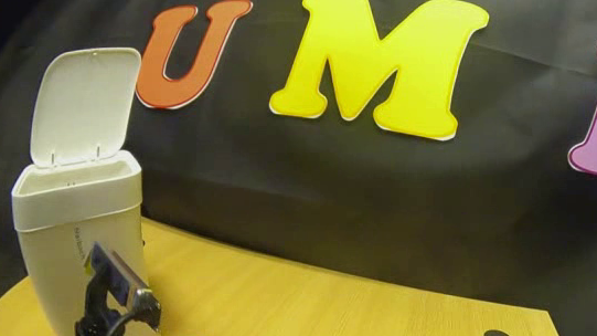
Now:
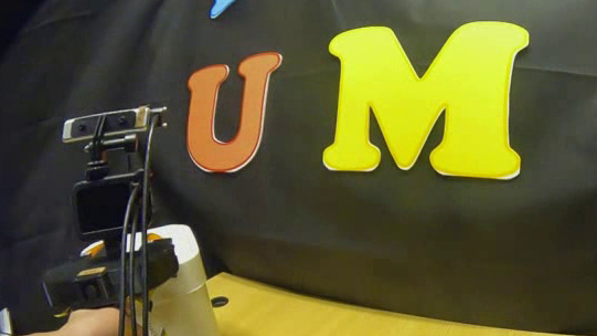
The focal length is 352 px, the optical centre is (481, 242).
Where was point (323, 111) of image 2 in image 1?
[281, 58]
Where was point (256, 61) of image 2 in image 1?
[227, 6]
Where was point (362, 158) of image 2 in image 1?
[308, 105]
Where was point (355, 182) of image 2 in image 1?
[297, 129]
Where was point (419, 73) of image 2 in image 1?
[381, 35]
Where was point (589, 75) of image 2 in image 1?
[535, 61]
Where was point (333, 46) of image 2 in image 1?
[307, 1]
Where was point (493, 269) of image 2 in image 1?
[413, 227]
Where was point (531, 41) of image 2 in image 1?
[489, 23]
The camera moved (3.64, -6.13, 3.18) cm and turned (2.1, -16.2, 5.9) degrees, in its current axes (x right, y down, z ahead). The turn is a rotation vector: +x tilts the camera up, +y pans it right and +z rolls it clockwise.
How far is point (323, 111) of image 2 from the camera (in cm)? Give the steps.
Same point in image 1: (281, 58)
Lens distortion: too large to triangulate
Depth ≈ 57.5 cm
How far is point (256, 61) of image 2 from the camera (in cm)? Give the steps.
Same point in image 1: (227, 6)
Lens distortion: too large to triangulate
Depth ≈ 54.4 cm
